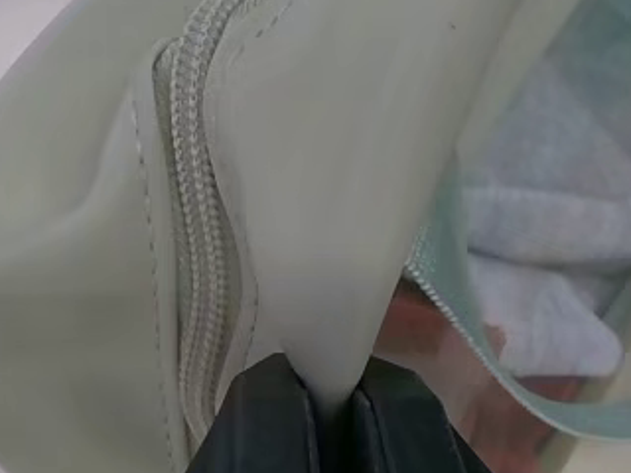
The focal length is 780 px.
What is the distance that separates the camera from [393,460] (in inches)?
2.74

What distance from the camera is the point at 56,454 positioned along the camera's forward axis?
123 millimetres

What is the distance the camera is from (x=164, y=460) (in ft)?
0.386

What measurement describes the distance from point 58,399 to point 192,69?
0.175ft

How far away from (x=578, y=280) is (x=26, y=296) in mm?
151

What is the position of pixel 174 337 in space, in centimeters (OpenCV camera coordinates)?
(-1.9, 1.4, 10.2)

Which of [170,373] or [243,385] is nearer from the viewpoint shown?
[243,385]

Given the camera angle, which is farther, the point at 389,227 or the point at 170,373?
the point at 170,373

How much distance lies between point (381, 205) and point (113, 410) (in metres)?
0.055

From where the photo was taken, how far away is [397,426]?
7.4cm

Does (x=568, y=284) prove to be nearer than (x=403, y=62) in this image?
No

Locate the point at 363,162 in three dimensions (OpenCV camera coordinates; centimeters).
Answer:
(0.5, -0.8, 8.8)

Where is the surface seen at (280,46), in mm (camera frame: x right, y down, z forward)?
(-5, -24, 101)

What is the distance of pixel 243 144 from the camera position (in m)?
0.094

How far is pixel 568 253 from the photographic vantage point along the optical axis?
0.678 feet

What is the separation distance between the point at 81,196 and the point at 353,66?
41 millimetres

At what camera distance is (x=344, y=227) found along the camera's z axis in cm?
8.5

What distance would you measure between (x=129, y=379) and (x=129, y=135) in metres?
0.034

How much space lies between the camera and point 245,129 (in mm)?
95

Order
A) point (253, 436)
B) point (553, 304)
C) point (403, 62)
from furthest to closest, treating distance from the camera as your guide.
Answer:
point (553, 304), point (403, 62), point (253, 436)

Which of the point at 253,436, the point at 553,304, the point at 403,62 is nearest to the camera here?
the point at 253,436

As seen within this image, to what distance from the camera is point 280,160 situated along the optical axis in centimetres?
9.2
